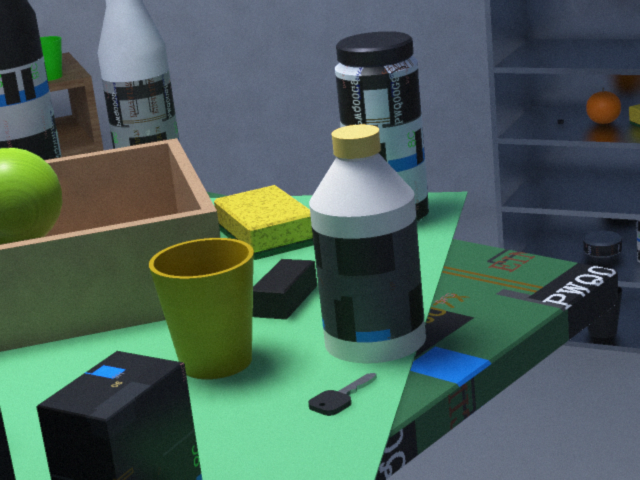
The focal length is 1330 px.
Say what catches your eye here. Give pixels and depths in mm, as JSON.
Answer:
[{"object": "block", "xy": [284, 288], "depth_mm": 930}, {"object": "bottle", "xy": [367, 253], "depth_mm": 829}]

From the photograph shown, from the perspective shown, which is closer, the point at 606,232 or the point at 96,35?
the point at 606,232

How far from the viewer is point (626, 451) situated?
8.239ft

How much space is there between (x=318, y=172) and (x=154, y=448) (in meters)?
2.878

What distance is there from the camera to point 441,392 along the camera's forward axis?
81.3 cm

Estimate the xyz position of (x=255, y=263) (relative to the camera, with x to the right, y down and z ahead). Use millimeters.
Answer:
(-51, 18, 1039)

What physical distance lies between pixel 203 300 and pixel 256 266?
0.205m

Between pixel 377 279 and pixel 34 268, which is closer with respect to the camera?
pixel 377 279

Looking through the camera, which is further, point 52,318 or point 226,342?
point 52,318

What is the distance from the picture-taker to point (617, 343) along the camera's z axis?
2.907 meters

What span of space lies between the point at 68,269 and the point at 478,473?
169.0cm

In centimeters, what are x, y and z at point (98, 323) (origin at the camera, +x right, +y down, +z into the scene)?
(-15.7, 5.9, 94.3)

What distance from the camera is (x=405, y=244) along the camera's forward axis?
0.838 meters

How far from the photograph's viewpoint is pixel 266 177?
349.7 cm

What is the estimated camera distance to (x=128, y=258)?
0.932 meters

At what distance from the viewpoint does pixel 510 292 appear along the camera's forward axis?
3.090 ft

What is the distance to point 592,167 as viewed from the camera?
3.029 metres

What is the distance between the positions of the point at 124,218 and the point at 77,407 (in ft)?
1.558
